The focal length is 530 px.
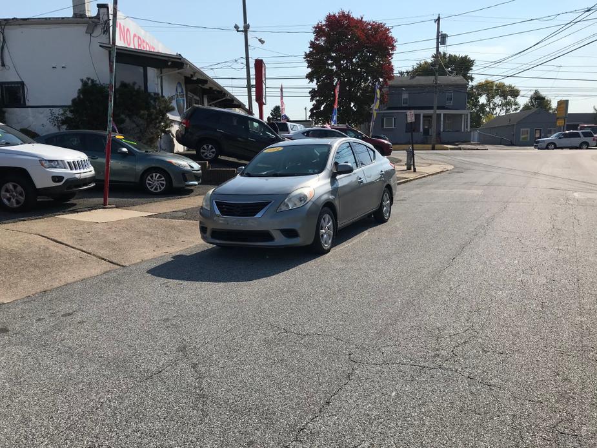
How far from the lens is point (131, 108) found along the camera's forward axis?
58.0 feet

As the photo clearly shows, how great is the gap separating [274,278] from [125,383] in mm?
2880

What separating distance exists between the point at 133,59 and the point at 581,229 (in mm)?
14927

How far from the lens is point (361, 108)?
50.0 meters

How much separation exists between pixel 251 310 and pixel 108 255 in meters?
3.26

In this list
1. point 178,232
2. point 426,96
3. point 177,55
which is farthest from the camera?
point 426,96

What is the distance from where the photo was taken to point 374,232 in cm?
934

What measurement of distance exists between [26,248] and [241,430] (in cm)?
563

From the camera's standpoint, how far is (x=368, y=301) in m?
5.43

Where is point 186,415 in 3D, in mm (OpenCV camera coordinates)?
(-688, 1172, 3242)

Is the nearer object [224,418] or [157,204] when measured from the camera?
[224,418]

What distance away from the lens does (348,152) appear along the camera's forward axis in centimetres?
899

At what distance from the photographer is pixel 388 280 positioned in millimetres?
6195

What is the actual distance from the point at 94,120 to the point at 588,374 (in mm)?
16844

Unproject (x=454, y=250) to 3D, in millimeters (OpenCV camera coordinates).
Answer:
(2261, 388, 7664)

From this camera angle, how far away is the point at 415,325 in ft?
15.5

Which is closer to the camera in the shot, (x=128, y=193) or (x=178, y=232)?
(x=178, y=232)

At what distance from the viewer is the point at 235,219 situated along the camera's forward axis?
7.16 metres

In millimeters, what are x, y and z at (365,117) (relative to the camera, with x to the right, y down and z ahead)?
(6385, -10161, 50375)

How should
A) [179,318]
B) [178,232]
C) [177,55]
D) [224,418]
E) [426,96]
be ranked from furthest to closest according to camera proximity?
[426,96]
[177,55]
[178,232]
[179,318]
[224,418]

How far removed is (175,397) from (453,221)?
7772mm

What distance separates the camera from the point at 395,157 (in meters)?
31.1

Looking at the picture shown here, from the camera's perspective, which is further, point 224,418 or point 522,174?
point 522,174
